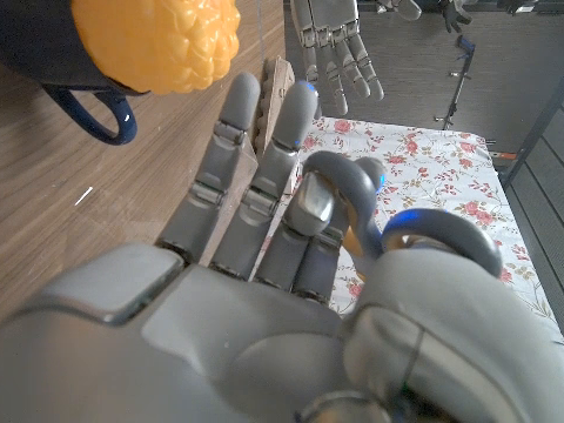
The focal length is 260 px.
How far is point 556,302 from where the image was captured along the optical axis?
148.9 cm

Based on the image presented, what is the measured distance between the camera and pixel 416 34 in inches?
68.66

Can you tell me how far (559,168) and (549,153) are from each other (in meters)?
0.176

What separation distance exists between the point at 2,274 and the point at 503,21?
241.2 centimetres

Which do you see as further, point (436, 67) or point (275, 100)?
point (436, 67)

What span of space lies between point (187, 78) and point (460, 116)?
237.6 centimetres

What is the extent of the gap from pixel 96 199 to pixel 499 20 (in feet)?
7.583

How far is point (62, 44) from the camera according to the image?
17.6 centimetres

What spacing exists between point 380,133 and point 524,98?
1.382 metres

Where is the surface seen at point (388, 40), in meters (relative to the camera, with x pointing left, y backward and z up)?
(-0.729, -1.800, 1.079)

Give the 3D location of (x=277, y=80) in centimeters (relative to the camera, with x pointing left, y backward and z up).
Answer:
(1.0, -73.0, 33.2)

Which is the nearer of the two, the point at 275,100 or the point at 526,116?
the point at 275,100

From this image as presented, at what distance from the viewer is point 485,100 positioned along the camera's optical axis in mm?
1876

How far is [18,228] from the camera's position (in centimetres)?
23.3

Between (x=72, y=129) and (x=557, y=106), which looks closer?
(x=72, y=129)

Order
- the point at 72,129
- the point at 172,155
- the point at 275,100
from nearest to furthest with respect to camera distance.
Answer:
the point at 72,129
the point at 172,155
the point at 275,100

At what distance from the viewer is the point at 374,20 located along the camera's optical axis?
1.757 metres

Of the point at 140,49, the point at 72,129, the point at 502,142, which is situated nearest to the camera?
the point at 140,49

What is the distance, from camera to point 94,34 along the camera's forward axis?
16.0cm

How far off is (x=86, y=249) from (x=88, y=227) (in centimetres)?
2.3

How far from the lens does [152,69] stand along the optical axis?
16.6cm

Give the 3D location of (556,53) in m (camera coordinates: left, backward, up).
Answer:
(-1.746, -1.637, 0.928)

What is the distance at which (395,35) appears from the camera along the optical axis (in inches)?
69.86
